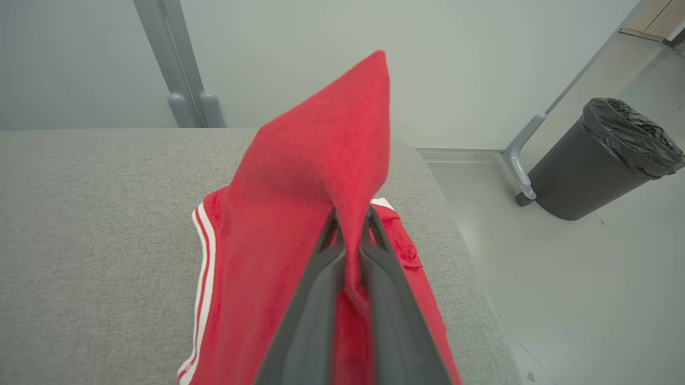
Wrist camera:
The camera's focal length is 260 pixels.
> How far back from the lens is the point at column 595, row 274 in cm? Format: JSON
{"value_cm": 74.4}
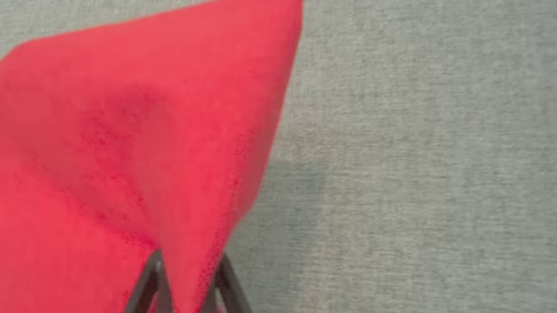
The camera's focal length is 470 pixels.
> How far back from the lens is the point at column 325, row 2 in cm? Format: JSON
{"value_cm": 21.0}
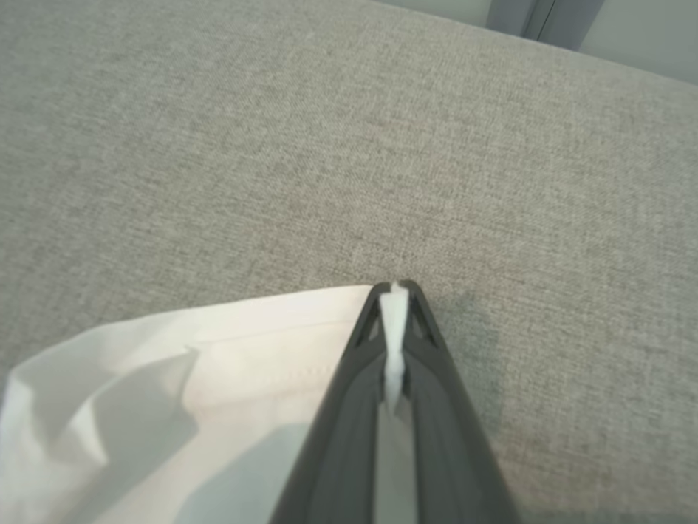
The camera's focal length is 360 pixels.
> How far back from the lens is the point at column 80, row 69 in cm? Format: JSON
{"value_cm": 13.6}
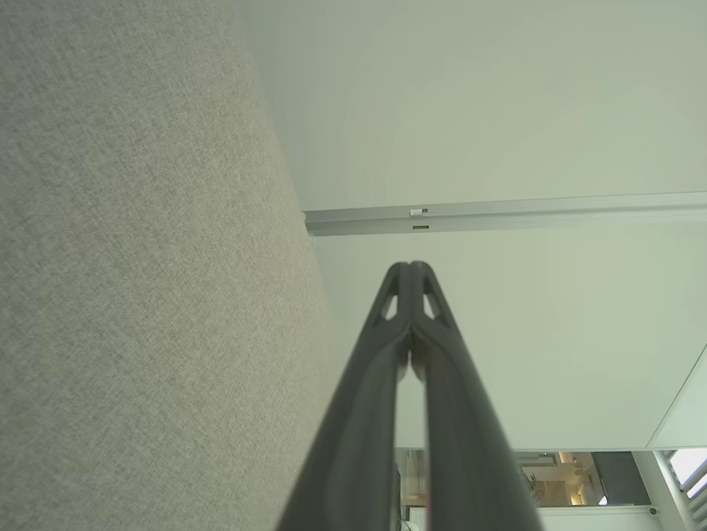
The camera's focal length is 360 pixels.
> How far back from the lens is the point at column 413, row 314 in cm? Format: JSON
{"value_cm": 8.1}
